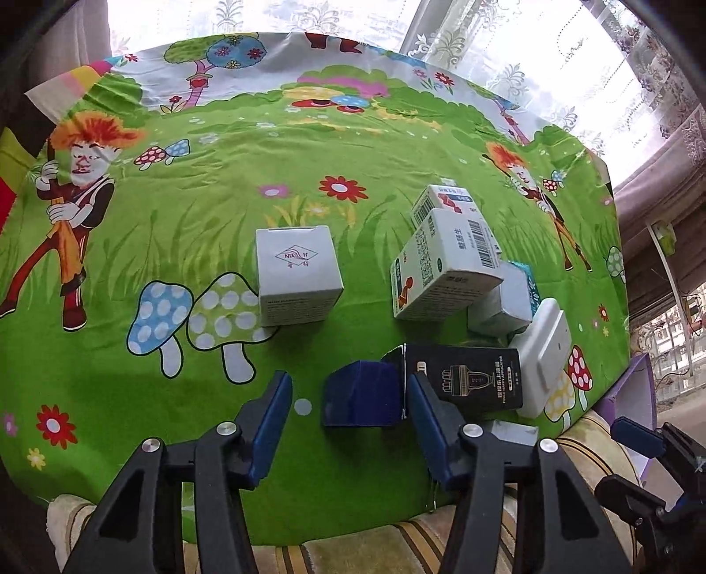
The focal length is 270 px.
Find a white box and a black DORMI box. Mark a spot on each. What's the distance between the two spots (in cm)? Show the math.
White box: pixel (298, 266), depth: about 13.0 cm
Black DORMI box: pixel (479, 379), depth: about 13.5 cm
Difference across the image: about 11.4 cm
Depth difference = 13.5 - 13.0 = 0.5 cm
Total distance = sqrt(difference across the image^2 + depth difference^2) = sqrt(11.4^2 + 0.5^2) = 11.4 cm
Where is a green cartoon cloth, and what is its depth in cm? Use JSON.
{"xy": [187, 146], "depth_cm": 20.4}
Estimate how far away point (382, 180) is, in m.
0.236
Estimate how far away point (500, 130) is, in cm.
39.2
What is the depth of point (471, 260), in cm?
12.4
